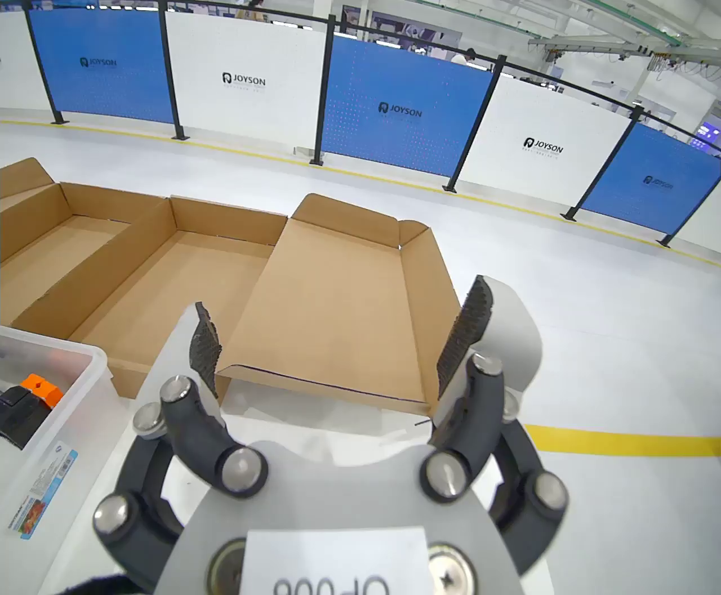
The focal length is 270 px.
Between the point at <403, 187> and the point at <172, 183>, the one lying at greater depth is the point at <403, 187>.
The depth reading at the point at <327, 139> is 2.63 m.
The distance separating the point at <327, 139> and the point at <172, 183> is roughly 1.45 m.
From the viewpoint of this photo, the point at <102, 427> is 0.22 m away.
